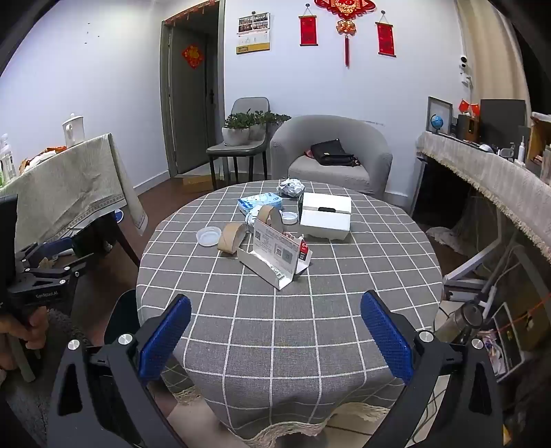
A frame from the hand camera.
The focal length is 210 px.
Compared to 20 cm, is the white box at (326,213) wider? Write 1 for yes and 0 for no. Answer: 0
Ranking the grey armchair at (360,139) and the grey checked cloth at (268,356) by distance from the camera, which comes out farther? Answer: grey armchair
